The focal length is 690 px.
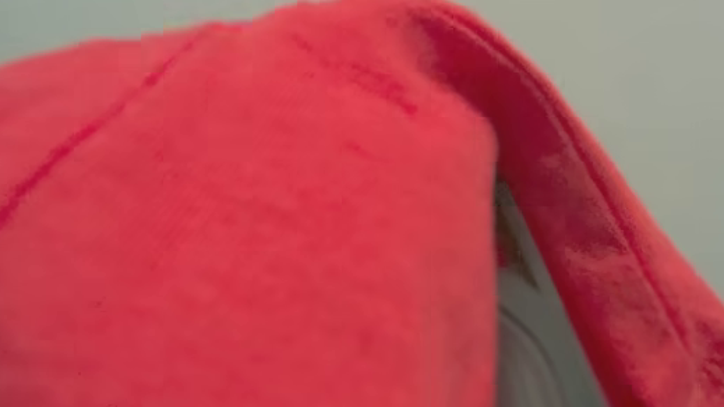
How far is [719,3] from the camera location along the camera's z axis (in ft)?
1.58

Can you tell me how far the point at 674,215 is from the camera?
1.845 ft

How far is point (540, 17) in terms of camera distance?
20.68 inches

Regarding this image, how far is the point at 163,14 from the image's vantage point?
0.62 m
